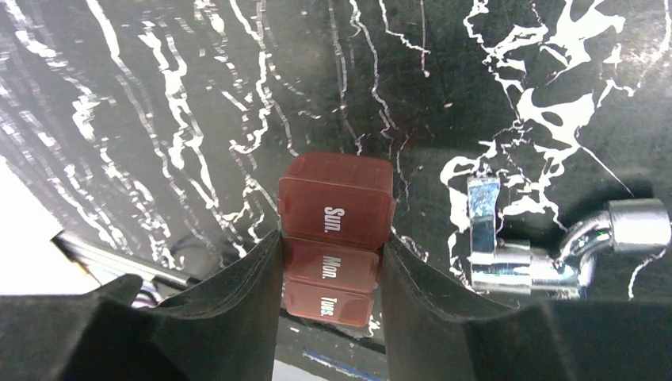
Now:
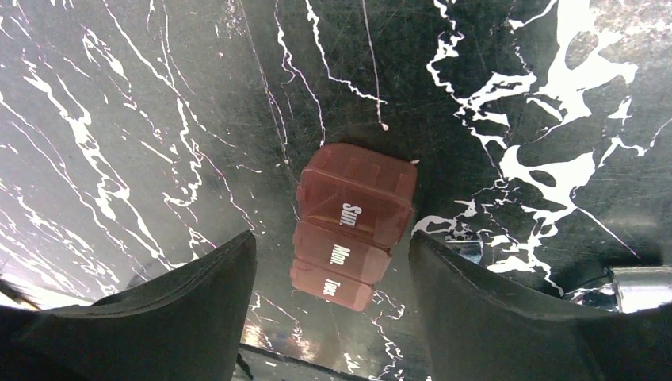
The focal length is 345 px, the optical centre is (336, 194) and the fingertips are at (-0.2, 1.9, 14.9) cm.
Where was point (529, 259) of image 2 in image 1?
[540, 200]
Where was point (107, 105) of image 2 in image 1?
[201, 58]
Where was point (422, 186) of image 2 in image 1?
[453, 128]
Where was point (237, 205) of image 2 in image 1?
[293, 151]
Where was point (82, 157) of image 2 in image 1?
[167, 107]
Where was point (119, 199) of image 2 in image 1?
[189, 148]
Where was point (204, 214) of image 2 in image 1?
[263, 161]
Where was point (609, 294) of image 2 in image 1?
[605, 227]
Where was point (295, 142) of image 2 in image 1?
[352, 89]
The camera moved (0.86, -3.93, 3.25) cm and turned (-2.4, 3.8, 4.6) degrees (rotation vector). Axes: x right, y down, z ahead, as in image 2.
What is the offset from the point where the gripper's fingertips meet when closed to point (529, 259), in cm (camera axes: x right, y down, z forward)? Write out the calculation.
Match in image 1: (540, 200)
Lens distortion: small
With the camera's turn undone = (540, 200) rotated by (2.4, -3.8, -4.6) degrees = (510, 171)
Disparity in y = 171 - 259 = -88 px
Pixels from centre = 171 - 194 = -23 px
Depth = (focal length * move down - pixels from centre * move ahead) / disparity = (345 * (-3.93) - (-23) * 3.25) / (-88) = (-1355.85 - (-74.75)) / (-88) = -1281.1 / (-88) = 14.6 cm
Right of the camera = (x - centre x) * depth / focal length = (529 - 336) * 14.6 / 345 = 8.2 cm
Down from the camera = (y - centre y) * depth / focal length = (259 - 194) * 14.6 / 345 = 2.8 cm
From the fingertips = (right, down, depth) - fingertips = (8.2, 2.8, 14.6) - (-0.2, 1.9, 14.9) = (8.4, 0.9, -0.3) cm
Between the fingers? no
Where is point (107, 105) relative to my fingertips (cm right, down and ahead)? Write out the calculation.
Match in image 1: (201, 58)
Lens distortion: small
With the camera's turn undone = (201, 58) rotated by (2.4, -3.8, -4.6) degrees = (160, 49)
Disparity in y = 49 - 105 = -56 px
Pixels from centre = 49 - 194 = -145 px
Depth = (focal length * move down - pixels from centre * move ahead) / disparity = (345 * (-3.93) - (-145) * 3.25) / (-56) = (-1355.85 - (-471.25)) / (-56) = -884.6 / (-56) = 15.8 cm
Right of the camera = (x - centre x) * depth / focal length = (107 - 336) * 15.8 / 345 = -10.5 cm
Down from the camera = (y - centre y) * depth / focal length = (105 - 194) * 15.8 / 345 = -4.1 cm
From the fingertips = (right, down, depth) - fingertips = (-10.5, -4.1, 15.8) - (-0.2, 1.9, 14.9) = (-10.3, -6.0, 0.9) cm
Between the fingers? no
